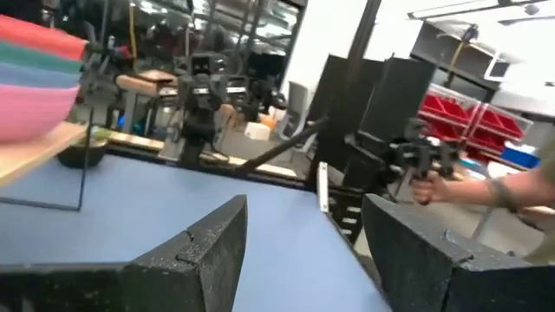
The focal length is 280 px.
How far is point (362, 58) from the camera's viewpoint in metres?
0.816

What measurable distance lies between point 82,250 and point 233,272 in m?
0.441

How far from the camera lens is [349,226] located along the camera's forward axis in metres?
0.994

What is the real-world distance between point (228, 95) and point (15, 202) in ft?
1.375

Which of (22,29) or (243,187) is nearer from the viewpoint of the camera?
(22,29)

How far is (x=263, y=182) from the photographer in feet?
2.988

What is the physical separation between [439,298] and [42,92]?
1.363ft

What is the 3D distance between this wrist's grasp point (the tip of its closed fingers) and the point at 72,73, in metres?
0.375

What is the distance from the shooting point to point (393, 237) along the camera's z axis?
82mm

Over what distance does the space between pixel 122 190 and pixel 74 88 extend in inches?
12.14

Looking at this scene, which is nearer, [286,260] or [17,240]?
[17,240]

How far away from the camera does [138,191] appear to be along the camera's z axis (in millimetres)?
618

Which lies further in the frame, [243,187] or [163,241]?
[243,187]

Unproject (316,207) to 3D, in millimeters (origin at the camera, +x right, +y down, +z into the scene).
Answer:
(113, 148, 865)

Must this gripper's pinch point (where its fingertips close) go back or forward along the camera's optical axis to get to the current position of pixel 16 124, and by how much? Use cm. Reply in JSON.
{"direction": "forward", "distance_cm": 20.1}

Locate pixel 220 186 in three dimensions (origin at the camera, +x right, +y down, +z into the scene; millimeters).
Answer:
(-166, 76, 783)

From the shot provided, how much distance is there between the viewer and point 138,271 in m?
0.037

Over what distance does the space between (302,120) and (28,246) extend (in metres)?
3.283

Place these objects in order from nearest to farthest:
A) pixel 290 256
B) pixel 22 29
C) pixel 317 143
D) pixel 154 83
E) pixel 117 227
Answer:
pixel 22 29 < pixel 117 227 < pixel 290 256 < pixel 317 143 < pixel 154 83

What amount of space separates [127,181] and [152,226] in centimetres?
18.4

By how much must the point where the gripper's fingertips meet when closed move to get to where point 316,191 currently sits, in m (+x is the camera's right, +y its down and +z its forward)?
(0.111, 0.092, 0.844)

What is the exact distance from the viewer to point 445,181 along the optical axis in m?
0.740

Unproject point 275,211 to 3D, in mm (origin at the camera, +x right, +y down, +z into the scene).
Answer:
(-13, 139, 744)

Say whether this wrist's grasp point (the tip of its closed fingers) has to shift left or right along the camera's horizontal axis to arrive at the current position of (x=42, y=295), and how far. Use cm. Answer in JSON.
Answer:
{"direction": "left", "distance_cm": 4.0}

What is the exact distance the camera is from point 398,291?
0.080 meters

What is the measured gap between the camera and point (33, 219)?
0.437m

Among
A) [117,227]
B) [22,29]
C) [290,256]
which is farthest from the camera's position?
[290,256]
